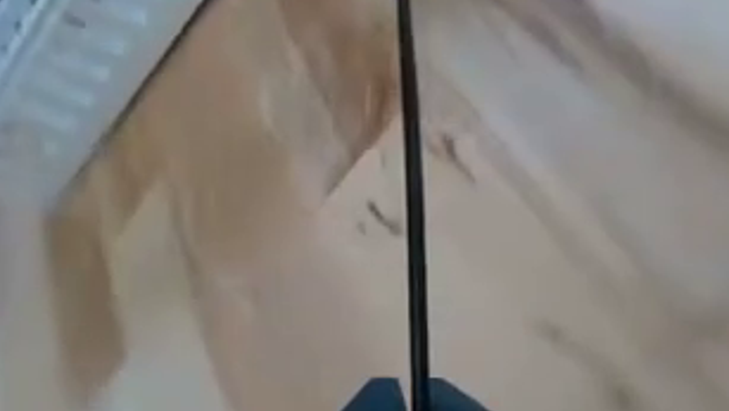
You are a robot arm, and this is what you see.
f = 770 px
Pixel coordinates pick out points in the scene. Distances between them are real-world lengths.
the point at (x=661, y=141) / the point at (x=658, y=390) distance = 45 millimetres
distant one of the point at (x=661, y=141), the point at (x=219, y=253) = the point at (x=219, y=253)
the point at (x=210, y=295) depth beyond the point at (x=658, y=390) = 106 millimetres
depth to the point at (x=601, y=86) = 154 millimetres
